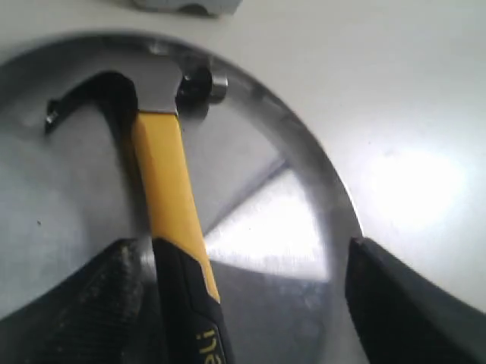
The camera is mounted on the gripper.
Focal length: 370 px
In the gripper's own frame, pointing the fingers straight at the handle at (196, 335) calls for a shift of 0.021 meters to the left and 0.056 meters down.
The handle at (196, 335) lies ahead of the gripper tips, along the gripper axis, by 0.027 meters.
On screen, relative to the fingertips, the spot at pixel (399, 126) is higher.
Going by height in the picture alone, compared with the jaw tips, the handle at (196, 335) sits lower.
